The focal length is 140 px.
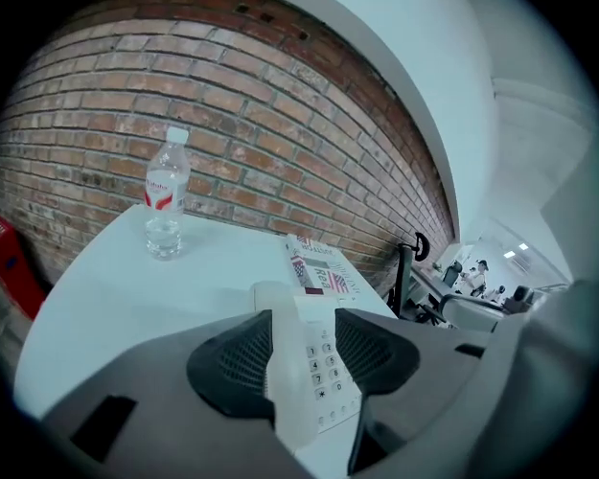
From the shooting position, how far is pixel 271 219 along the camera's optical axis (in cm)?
49.8

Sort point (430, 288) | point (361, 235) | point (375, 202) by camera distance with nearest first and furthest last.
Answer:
point (375, 202), point (361, 235), point (430, 288)

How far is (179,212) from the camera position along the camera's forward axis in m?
0.21

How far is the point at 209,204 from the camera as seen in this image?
39.4 cm

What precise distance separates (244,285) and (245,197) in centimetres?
27.4

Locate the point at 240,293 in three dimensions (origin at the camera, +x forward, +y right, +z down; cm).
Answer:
(25.9, -11.5, 10.4)

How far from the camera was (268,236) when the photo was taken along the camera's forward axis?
0.50m

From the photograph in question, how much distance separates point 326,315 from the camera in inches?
8.63

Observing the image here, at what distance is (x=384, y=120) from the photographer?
41.8 cm

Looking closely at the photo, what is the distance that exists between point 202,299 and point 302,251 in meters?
0.29

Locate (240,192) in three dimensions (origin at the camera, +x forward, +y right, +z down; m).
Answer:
(0.410, -0.180, -0.144)

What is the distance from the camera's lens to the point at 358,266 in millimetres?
878

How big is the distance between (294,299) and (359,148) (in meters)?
0.55

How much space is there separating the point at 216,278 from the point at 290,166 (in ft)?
1.22

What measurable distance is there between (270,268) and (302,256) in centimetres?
9.9

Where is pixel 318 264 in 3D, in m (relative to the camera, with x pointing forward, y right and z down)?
(0.408, 0.055, 0.073)

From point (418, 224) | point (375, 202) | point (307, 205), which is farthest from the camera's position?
point (418, 224)

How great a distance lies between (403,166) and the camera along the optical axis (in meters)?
0.57

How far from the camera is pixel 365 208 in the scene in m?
0.63

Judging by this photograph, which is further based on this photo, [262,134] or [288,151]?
[288,151]

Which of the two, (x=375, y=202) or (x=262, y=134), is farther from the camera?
(x=375, y=202)

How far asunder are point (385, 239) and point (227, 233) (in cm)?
87.3

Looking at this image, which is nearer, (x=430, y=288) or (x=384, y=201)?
(x=384, y=201)
